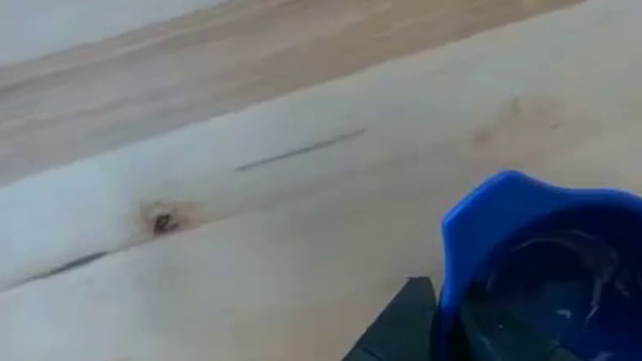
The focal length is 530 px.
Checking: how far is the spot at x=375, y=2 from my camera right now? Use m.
0.102 m, roughly.
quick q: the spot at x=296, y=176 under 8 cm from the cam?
no
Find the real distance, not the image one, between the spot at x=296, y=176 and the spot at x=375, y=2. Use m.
That's roughly 0.037 m.
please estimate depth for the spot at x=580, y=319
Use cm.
Its depth is about 10.4 cm.
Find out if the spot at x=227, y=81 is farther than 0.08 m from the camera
yes
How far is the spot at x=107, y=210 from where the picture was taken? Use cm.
Maybe 11.5 cm.
